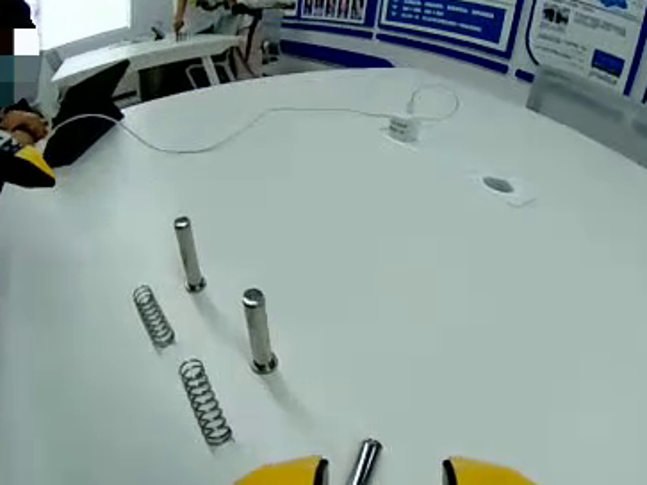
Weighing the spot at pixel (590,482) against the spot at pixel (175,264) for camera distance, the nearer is the spot at pixel (590,482).
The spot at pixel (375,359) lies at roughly 22.4 centimeters from the camera.
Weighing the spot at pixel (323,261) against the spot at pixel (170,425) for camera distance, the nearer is the spot at pixel (170,425).
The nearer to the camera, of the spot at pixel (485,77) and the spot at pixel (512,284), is the spot at pixel (512,284).
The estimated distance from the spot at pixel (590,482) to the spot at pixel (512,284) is 17.6 centimeters.
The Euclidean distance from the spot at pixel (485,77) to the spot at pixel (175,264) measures 236.1 centimeters.
